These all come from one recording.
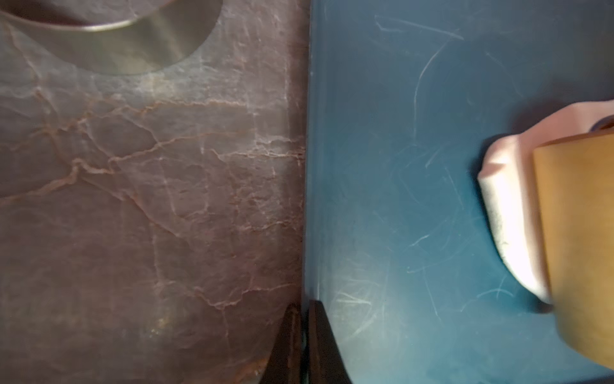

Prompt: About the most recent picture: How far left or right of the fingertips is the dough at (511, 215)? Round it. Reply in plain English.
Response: To line the gripper up with the dough at (511, 215), it needs to move 4 in to the right.

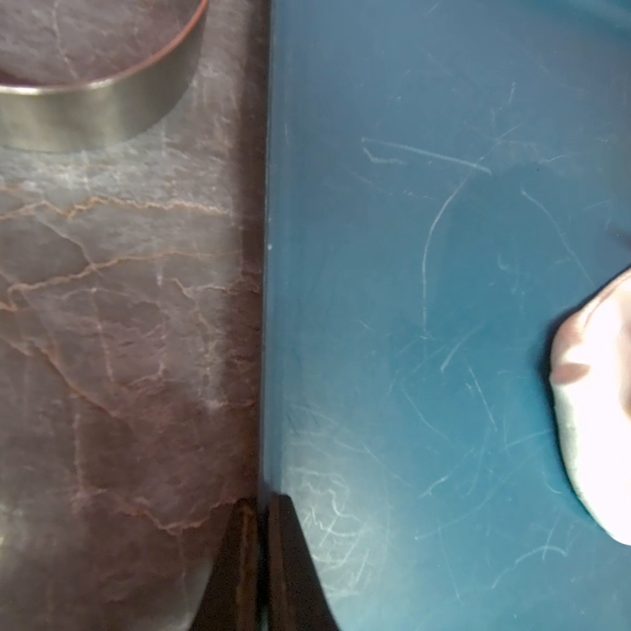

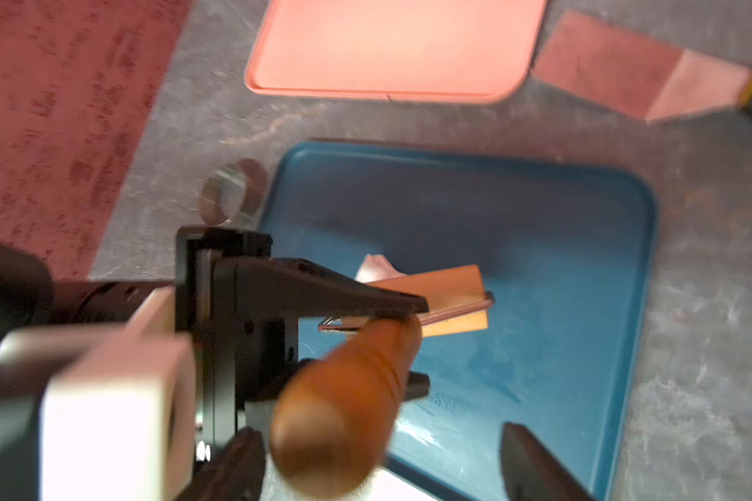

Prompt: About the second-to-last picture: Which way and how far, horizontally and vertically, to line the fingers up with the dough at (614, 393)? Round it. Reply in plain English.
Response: Depth aside, aligning with the dough at (614, 393) needs a move of 5 in to the right and 0 in up.

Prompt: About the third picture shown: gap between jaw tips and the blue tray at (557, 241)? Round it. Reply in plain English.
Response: The distance from the fingertips to the blue tray at (557, 241) is 10 in.

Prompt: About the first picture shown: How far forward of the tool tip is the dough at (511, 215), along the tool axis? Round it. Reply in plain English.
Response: The along-axis distance from the fingertips to the dough at (511, 215) works out to 1 in.

